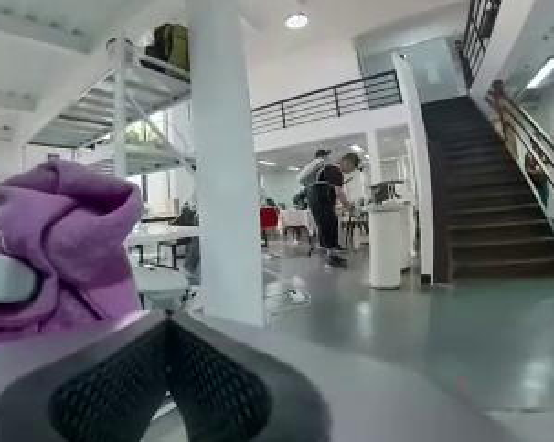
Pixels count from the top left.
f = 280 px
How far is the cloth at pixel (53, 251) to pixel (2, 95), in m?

roughly 4.577 metres

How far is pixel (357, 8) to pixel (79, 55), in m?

roughly 6.833 metres

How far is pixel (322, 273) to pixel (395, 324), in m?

roughly 1.490 metres

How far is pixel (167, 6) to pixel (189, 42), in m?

roughly 0.677 metres

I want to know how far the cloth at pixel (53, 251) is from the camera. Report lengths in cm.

roughly 11.5 centimetres

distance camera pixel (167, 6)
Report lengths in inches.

roughly 60.9 inches

